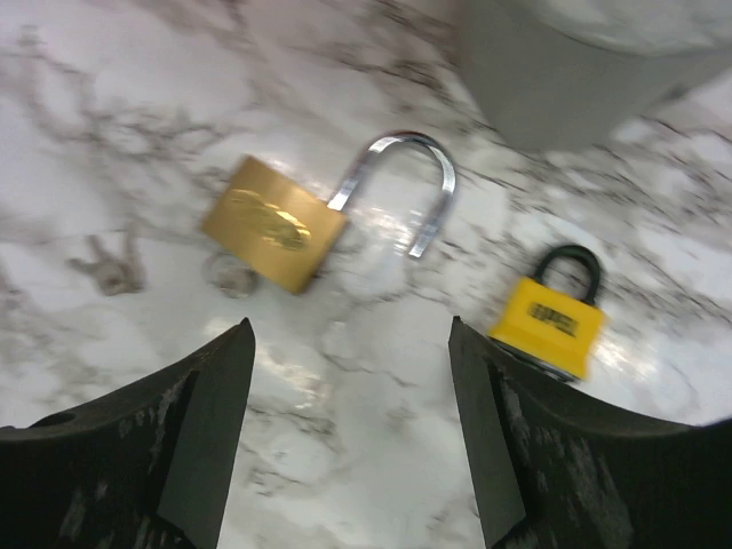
Looking at the point at (412, 327) and the point at (498, 476), what sits nearer the lens is the point at (498, 476).
Between the point at (200, 143) and the point at (412, 327), the distance is 161 mm.
Weighing the point at (170, 397) against the point at (204, 297) for camera distance, the nearer is the point at (170, 397).
Judging by eye, the point at (120, 308) is 261 mm from the camera.
In camera coordinates, the point at (200, 143) has a depth of 260 mm.
